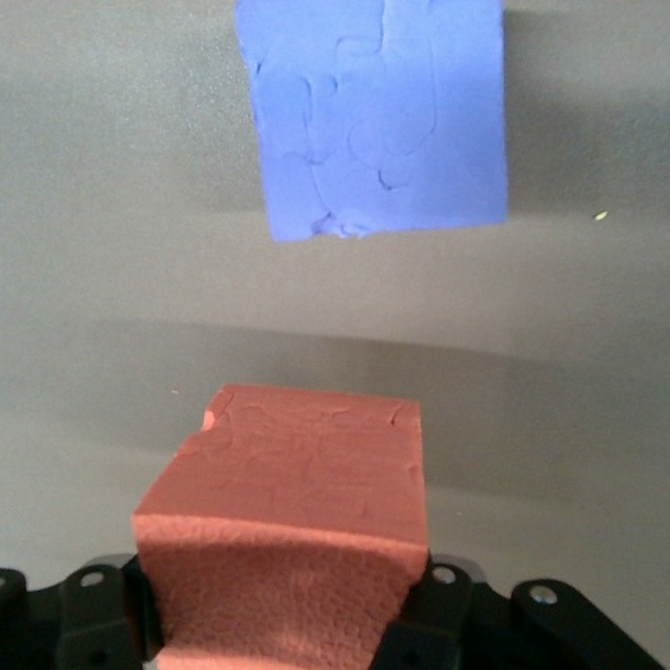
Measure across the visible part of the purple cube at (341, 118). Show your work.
Physical span ≈ 6.1 cm
Edges: (252, 121), (504, 115)
Span in pixels = √((504 - 252)² + (121 - 115)²) = 252 px
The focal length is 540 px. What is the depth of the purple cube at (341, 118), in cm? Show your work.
Depth = focal length · physical span / span in pixels = 540 · 6.1 / 252 = 13.1 cm
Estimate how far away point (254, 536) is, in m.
0.109
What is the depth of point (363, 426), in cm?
14.4
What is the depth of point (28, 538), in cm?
29.3
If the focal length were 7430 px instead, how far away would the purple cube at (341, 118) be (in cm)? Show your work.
Depth = focal length · physical span / span in pixels = 7430 · 6.1 / 252 = 179.9 cm
